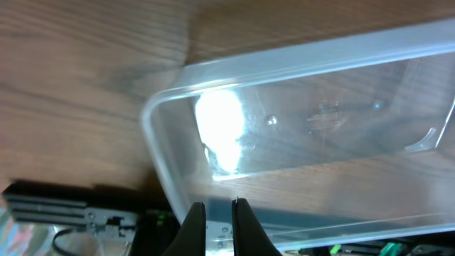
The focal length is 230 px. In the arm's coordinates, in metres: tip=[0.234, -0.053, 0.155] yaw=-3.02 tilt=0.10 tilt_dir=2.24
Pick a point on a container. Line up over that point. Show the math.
Container: at (302, 128)
Spot straight below the gripper: (221, 81)
Gap right in the image ~ 0.096 m
Gap up in the image ~ -0.062 m
Image right, in the arm's axes = (cos(yaw), sin(yaw)) = (cos(-3.02), sin(-3.02)) = (-0.993, -0.121)
Image up, in the arm's axes = (-sin(yaw), cos(yaw)) = (0.121, -0.993)
Move = gap right * image right + gap up * image up = 0.096 * (-0.993, -0.121) + (-0.062) * (0.121, -0.993) = (-0.103, 0.050) m
Target = tip + move = (0.234, -0.053) + (-0.103, 0.050) = (0.131, -0.003) m
Distance to move = sqrt((-0.103)**2 + 0.050**2) = 0.114 m
Lined up before the move (within 0.02 m)? 0.114 >= 0.02, so no
